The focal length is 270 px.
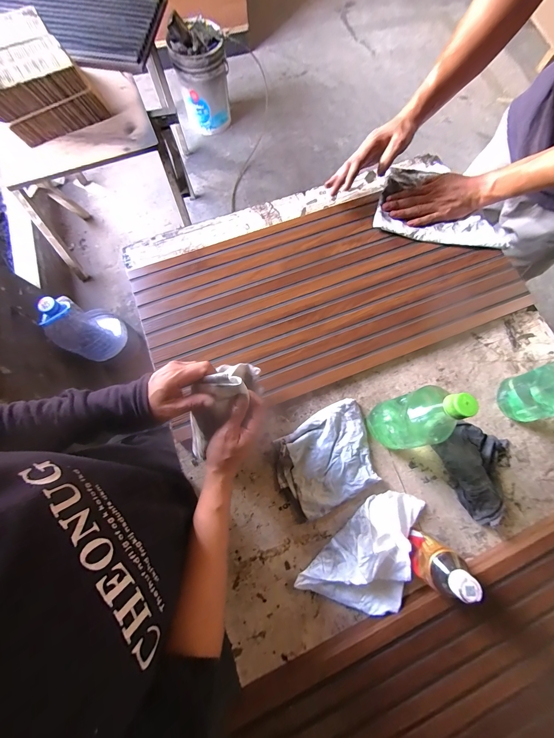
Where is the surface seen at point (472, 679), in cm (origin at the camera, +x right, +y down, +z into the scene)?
(28.6, 45.5, 39.0)

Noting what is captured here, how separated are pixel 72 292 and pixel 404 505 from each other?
6.133ft

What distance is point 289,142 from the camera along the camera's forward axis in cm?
178.5

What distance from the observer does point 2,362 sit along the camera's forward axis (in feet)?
3.17

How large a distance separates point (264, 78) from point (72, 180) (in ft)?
5.21

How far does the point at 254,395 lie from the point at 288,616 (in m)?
0.37

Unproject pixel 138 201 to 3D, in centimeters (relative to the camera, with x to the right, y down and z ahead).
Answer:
(-85.6, -103.4, 164.3)

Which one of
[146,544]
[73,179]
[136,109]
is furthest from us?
[73,179]

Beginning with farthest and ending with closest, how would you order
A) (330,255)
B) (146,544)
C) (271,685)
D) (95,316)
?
1. (95,316)
2. (330,255)
3. (271,685)
4. (146,544)

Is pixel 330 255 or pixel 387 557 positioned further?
pixel 330 255

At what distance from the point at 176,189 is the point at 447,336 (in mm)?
1357

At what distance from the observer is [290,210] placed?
0.62 metres

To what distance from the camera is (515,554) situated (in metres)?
0.42

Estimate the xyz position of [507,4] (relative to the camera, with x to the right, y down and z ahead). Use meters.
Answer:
(0.380, -0.602, 0.440)

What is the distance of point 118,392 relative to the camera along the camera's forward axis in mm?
331

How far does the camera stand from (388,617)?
0.41 m

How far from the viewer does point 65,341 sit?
104.4cm

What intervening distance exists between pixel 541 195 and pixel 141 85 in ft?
8.50

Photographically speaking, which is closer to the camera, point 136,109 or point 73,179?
point 136,109

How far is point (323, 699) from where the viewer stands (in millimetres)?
382

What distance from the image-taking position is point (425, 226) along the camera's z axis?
0.59 meters

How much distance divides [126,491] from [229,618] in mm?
328

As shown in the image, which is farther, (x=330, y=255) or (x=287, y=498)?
(x=330, y=255)
